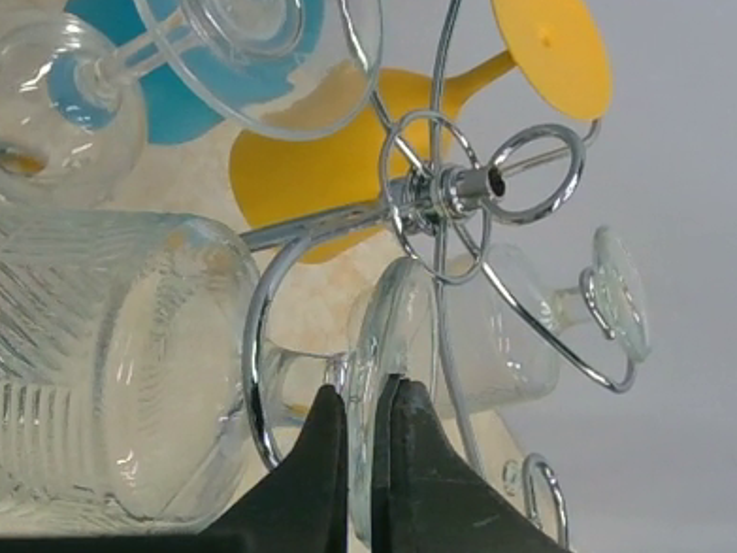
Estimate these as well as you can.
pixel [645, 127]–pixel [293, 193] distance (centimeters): 37.5
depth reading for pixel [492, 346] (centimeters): 32.4
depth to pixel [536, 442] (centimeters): 94.7
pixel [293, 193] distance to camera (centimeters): 38.6
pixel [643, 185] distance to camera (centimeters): 68.2
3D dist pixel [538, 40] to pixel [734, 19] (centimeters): 32.9
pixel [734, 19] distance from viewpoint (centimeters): 57.1
